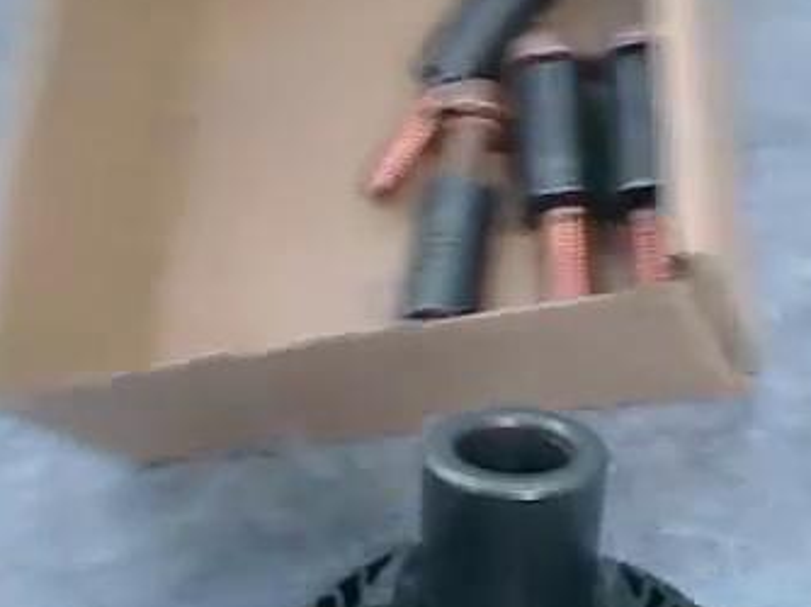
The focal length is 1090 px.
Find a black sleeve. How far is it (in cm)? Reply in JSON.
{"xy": [496, 566], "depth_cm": 10.8}
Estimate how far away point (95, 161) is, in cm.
26.0
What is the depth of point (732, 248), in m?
0.206
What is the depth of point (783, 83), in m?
0.238
